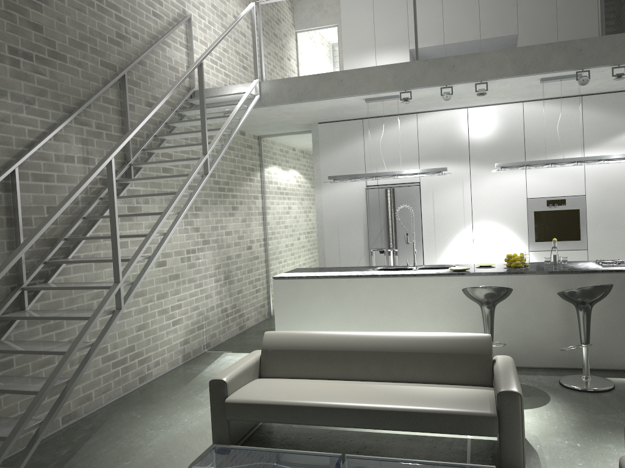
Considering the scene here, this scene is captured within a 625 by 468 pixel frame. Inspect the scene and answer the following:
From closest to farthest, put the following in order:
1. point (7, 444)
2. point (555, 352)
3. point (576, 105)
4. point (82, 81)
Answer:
point (7, 444)
point (82, 81)
point (555, 352)
point (576, 105)

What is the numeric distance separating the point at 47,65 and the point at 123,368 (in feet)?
9.36

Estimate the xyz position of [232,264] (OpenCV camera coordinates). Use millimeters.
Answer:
(-1143, 439, 7708)

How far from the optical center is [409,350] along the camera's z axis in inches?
160

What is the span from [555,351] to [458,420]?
2552 mm

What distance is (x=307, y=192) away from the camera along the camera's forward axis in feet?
28.4

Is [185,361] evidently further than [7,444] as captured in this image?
Yes

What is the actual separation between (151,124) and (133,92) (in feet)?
1.30

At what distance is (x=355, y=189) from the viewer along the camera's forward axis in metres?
7.77

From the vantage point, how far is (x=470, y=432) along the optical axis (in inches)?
129

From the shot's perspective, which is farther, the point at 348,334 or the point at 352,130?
the point at 352,130

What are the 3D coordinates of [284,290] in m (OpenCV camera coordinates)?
(-0.31, 0.64, 6.13)

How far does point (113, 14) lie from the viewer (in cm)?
536

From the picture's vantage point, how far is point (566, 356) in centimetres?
532

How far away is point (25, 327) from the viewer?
164 inches

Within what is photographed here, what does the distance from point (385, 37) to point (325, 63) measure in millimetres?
1606

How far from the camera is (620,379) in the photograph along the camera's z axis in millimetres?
4938

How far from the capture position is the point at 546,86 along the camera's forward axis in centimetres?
626

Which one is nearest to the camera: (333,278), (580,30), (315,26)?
(333,278)

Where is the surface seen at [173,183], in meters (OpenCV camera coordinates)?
(-1.62, -0.59, 6.29)

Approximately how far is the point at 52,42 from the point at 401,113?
4537mm

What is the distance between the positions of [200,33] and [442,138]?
3.52 m

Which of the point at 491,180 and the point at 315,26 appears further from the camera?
the point at 315,26
